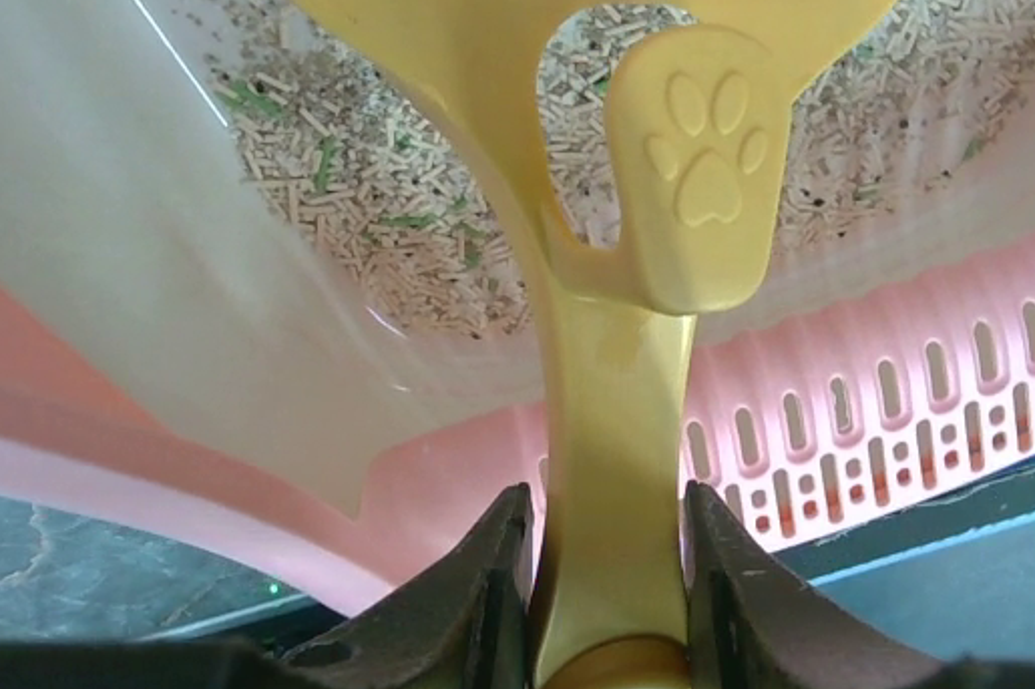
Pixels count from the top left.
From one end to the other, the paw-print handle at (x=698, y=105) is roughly 0.031 metres.
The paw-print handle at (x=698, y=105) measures 0.019 metres across.
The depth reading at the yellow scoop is 0.083 metres.
